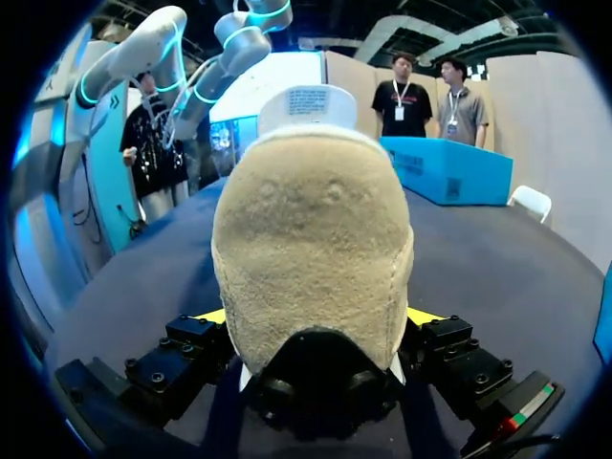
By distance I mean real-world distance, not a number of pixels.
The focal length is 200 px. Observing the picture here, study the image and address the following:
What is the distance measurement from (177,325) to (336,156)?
0.287ft

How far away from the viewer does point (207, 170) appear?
1977mm

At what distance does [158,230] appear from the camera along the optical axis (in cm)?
30.7

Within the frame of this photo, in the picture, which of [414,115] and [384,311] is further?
[414,115]

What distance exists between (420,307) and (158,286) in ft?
0.866

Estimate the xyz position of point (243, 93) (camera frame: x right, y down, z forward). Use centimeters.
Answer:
(-68.7, -127.8, 138.6)

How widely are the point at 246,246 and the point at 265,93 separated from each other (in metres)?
1.937

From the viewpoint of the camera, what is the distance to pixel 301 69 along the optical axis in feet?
4.512

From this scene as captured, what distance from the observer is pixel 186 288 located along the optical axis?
16.9 centimetres

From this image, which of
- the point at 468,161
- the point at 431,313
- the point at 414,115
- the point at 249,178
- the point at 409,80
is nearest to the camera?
the point at 249,178

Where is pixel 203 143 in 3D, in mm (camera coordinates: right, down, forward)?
(-1315, -1031, 1829)

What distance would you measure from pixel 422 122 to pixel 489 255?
1806 millimetres

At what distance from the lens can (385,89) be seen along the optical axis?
139.9 cm

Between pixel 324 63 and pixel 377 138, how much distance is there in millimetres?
984

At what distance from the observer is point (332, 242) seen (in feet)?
0.170

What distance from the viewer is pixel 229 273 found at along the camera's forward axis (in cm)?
5.4

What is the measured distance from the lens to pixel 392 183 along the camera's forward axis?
5.5cm

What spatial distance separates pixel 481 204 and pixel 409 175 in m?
0.210

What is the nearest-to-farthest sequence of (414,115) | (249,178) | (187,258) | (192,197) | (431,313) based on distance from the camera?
1. (249,178)
2. (431,313)
3. (187,258)
4. (192,197)
5. (414,115)

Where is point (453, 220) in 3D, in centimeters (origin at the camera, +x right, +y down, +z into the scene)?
(23.8, -2.6, 30.1)

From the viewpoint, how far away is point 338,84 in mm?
1563

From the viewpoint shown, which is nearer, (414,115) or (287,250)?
(287,250)

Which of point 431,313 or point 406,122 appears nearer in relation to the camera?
point 431,313
